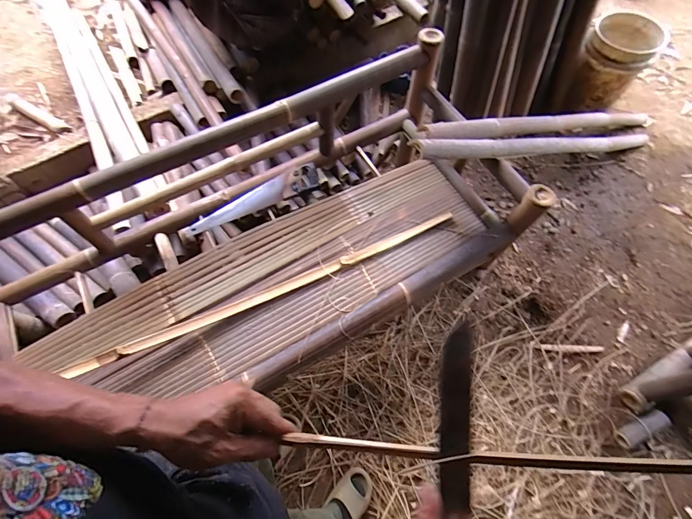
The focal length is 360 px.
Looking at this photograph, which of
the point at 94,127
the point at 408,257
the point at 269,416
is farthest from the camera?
the point at 94,127

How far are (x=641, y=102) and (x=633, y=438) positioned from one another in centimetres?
169.3

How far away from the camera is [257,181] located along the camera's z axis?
1285 mm

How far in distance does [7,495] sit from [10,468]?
17 mm

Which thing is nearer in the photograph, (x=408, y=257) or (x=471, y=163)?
(x=408, y=257)

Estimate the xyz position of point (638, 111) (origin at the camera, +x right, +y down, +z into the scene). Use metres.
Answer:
(1.510, -0.765, 1.835)

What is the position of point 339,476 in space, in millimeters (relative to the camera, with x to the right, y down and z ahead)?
(-20, 706, 1157)

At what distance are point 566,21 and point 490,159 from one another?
87.6cm

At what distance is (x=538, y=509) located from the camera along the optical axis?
110.9cm

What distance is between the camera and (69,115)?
1.557 meters

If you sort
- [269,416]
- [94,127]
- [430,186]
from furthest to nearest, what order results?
1. [94,127]
2. [430,186]
3. [269,416]

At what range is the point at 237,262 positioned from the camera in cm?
115.1

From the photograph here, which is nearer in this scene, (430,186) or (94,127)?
(430,186)

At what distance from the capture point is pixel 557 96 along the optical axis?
5.779 ft

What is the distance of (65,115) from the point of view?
156.0 cm

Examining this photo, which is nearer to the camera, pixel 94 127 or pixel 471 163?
pixel 94 127

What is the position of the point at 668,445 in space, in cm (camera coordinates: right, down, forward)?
(108.9, 62.9, 119.8)

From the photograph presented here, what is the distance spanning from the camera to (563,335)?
1360 millimetres

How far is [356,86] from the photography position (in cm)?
117.9

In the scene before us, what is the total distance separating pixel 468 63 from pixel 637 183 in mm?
974

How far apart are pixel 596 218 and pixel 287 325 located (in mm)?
1445

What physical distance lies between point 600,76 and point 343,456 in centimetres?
198.5

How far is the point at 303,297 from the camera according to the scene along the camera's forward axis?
3.559ft
